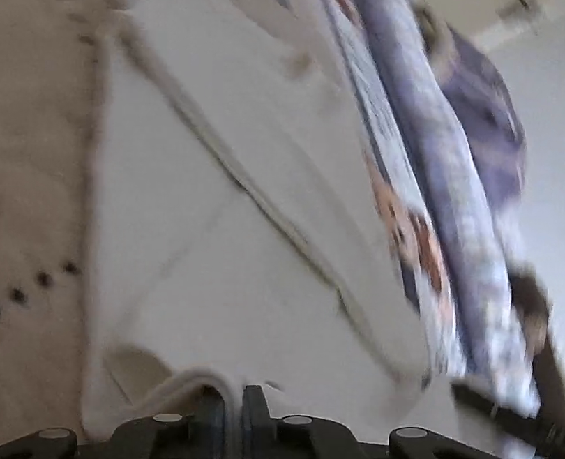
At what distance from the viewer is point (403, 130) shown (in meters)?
0.906

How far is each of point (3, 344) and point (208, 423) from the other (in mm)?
80

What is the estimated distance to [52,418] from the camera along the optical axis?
14.7 cm

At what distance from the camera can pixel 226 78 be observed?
0.333 m

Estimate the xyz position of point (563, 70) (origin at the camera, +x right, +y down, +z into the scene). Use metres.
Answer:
(1.187, -0.681, 1.910)

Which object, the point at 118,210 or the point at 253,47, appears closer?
the point at 118,210

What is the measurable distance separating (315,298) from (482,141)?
82.9cm

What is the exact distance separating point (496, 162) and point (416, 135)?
0.268 meters

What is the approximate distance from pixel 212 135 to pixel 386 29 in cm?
84.0

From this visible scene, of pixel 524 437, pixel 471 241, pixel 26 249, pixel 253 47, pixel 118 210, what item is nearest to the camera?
pixel 26 249

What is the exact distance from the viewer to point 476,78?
1055mm

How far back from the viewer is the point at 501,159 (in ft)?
3.394

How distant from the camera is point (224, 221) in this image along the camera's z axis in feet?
0.905

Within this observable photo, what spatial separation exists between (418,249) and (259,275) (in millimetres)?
395

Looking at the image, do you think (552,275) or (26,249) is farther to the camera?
(552,275)

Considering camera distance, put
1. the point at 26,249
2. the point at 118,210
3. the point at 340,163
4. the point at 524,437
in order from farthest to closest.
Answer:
the point at 340,163 > the point at 524,437 > the point at 118,210 > the point at 26,249

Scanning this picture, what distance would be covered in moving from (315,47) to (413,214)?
0.254m

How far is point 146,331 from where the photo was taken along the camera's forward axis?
0.193 metres

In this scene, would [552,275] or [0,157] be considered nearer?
[0,157]

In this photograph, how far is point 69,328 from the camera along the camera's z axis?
0.168m

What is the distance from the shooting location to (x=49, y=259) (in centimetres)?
17.2

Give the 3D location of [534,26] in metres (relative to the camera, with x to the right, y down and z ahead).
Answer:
(1.105, -0.895, 1.971)

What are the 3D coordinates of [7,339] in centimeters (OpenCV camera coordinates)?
(-8.5, 3.3, 14.4)
